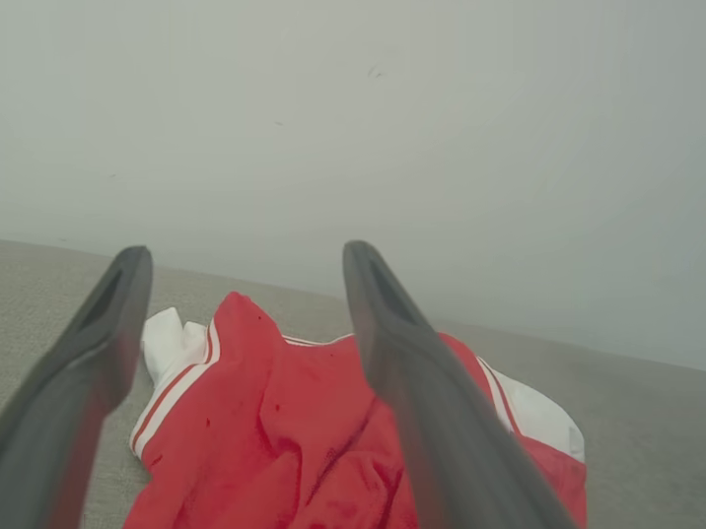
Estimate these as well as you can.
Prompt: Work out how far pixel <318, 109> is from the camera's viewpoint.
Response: 24.5 in.

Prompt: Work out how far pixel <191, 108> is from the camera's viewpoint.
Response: 23.3 in.

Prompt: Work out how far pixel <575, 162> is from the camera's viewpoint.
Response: 28.1 in.

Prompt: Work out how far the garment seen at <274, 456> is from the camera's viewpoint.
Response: 11.3 in.

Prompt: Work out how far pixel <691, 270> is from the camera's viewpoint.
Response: 32.3 in.

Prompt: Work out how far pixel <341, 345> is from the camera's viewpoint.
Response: 16.1 in.

